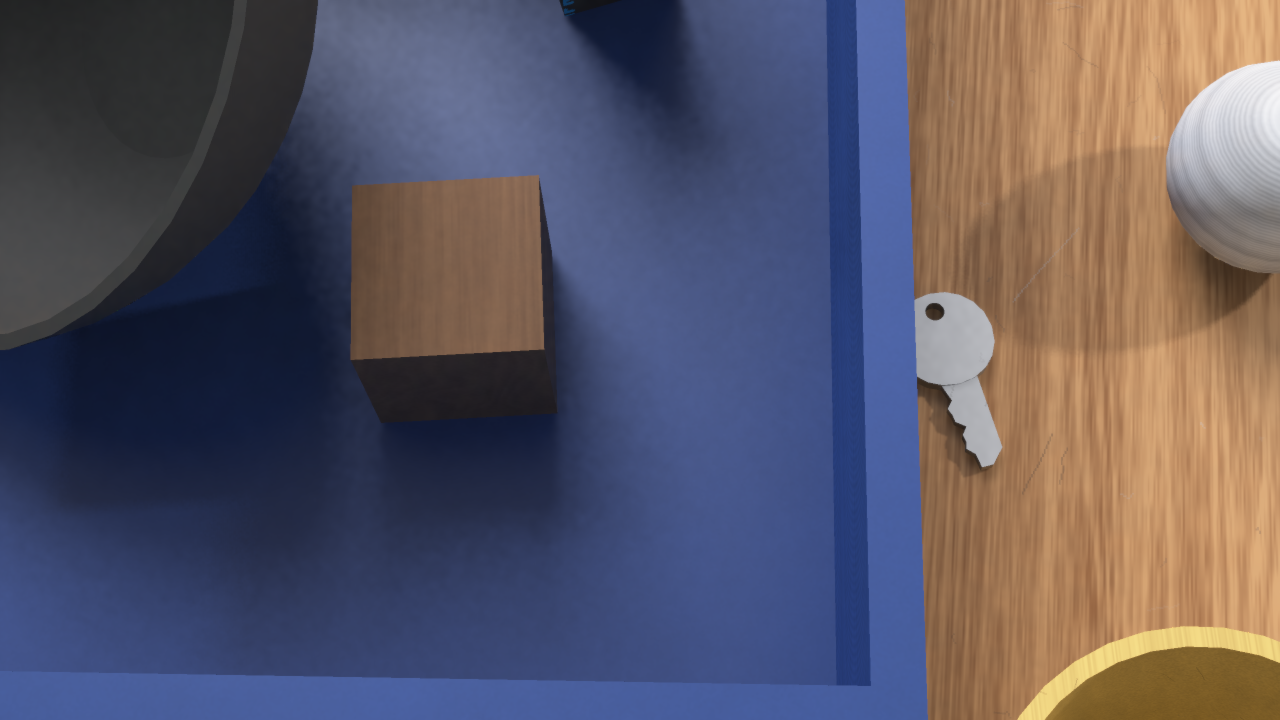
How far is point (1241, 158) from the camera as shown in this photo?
1.184 feet

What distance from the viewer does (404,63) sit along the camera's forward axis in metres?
0.414

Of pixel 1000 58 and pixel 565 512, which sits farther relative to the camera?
pixel 1000 58

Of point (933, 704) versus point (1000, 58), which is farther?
point (1000, 58)

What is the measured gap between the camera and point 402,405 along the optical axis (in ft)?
1.228

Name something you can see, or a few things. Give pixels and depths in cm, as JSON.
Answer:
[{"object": "block", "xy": [453, 299], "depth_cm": 35.3}]

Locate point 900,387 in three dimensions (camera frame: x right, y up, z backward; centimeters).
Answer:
(4.3, -0.5, -30.7)

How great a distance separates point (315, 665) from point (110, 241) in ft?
0.325

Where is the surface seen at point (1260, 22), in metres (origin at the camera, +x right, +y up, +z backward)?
(0.138, 0.075, -0.415)

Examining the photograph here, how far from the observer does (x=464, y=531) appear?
1.230 feet

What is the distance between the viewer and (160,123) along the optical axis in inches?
15.50

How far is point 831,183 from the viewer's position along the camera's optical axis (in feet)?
1.287

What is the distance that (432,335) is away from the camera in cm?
35.1

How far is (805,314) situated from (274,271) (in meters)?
0.113

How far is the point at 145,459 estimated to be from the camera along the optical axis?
0.382 metres

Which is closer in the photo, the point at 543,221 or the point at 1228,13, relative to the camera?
the point at 543,221

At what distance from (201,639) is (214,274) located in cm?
7.9

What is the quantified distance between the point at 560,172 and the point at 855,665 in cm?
13.6
